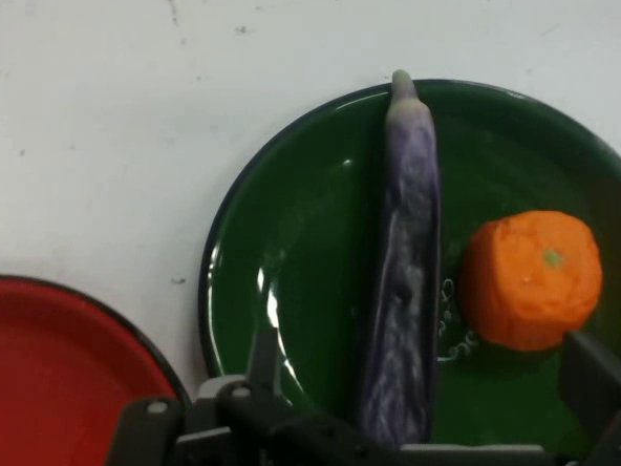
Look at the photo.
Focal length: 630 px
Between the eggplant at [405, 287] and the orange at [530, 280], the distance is 0.054 m.
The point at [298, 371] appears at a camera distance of 0.313 m.
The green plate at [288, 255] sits 0.332 m from the camera.
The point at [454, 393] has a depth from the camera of 0.304 m.
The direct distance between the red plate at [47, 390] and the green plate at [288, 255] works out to 0.135 m.
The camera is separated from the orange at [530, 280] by 0.258 m.
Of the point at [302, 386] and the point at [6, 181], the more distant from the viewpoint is the point at [6, 181].
